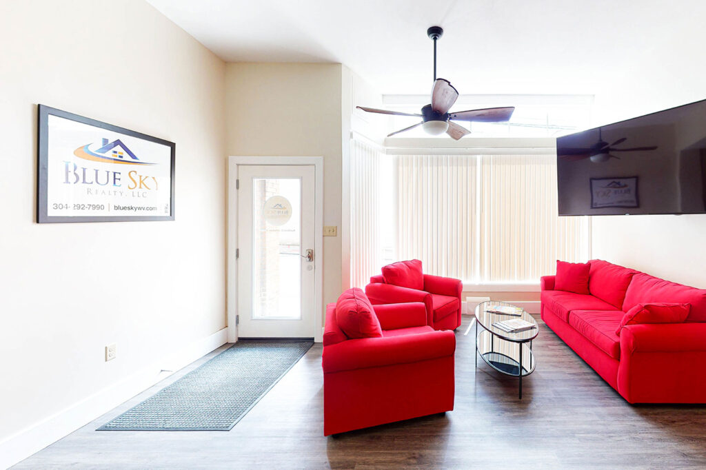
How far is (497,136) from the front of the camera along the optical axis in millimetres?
4742

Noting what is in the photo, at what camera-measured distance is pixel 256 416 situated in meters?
2.26

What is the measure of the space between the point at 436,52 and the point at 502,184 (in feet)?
7.44

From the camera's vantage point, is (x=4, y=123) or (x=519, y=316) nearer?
(x=4, y=123)

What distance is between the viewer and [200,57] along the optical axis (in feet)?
10.7

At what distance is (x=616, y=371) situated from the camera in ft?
8.00

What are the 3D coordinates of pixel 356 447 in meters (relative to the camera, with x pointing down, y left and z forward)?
(1.31, -0.02, 1.93)

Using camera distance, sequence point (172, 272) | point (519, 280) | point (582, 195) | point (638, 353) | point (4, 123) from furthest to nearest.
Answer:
point (519, 280) → point (582, 195) → point (172, 272) → point (638, 353) → point (4, 123)

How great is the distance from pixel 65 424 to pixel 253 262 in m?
1.99

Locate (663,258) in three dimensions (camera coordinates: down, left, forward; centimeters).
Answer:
(24, -321, 326)

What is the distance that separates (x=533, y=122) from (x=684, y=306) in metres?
3.25

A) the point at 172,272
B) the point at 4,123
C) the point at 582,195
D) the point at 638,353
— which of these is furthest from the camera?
the point at 582,195

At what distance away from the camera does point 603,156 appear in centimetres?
320

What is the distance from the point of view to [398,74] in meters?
3.91

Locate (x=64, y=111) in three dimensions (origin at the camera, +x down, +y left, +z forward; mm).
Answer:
(-794, 1850, 2020)

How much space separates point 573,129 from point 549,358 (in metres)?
3.45

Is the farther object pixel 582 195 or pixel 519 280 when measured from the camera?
pixel 519 280

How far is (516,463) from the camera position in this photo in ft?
5.90

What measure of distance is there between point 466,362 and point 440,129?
2.25 meters

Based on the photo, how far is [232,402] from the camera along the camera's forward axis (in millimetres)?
2424

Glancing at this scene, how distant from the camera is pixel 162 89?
9.13ft

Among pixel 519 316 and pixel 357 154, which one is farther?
pixel 357 154

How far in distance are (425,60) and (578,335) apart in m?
3.30
